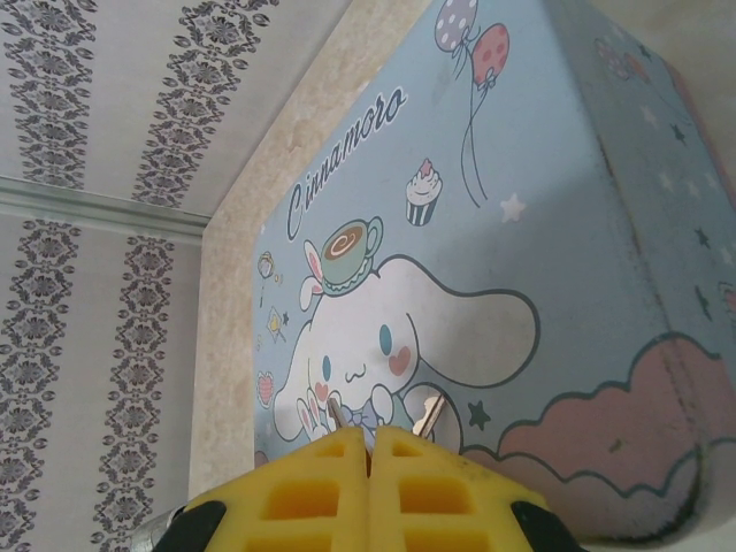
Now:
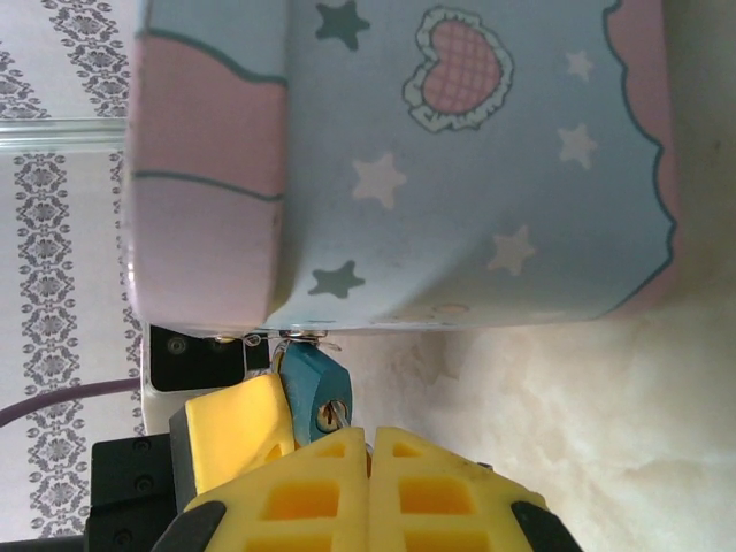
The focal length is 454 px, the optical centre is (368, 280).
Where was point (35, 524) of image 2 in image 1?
out of view
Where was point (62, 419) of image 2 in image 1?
out of view
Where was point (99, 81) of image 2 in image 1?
[43, 149]
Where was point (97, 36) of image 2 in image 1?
[61, 113]
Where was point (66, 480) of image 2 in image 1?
out of view
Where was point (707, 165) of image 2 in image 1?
out of view
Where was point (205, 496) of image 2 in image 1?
on the gripper
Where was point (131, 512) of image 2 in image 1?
out of view
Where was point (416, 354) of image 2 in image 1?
out of view
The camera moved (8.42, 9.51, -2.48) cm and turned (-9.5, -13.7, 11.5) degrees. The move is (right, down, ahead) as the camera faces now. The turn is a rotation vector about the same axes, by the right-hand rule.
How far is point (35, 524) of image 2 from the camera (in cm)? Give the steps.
Same point in image 1: out of view, so can't triangulate
Estimated depth ≈ 60.4 cm
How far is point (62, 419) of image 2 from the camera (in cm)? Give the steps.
Same point in image 1: out of view, so can't triangulate
Estimated depth ≈ 63.9 cm
